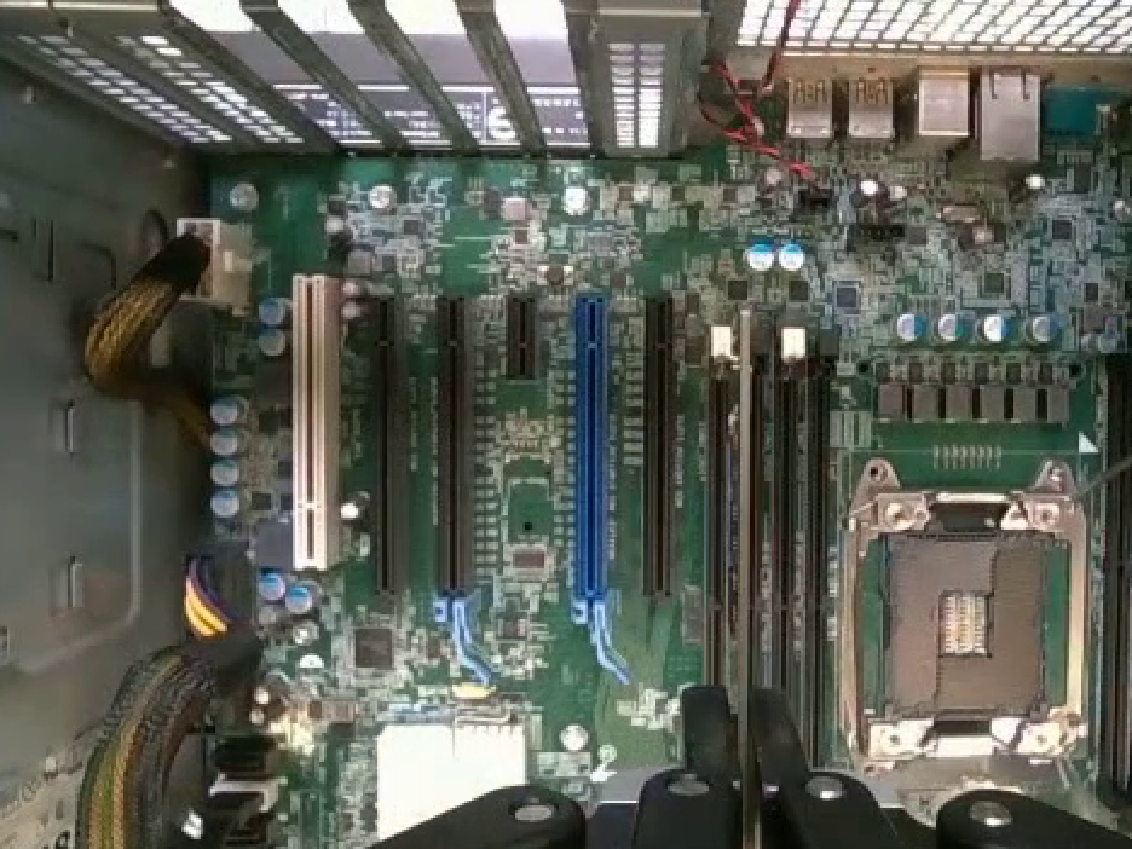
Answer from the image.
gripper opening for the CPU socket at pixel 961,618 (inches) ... 3.0
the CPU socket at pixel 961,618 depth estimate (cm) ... 29.6
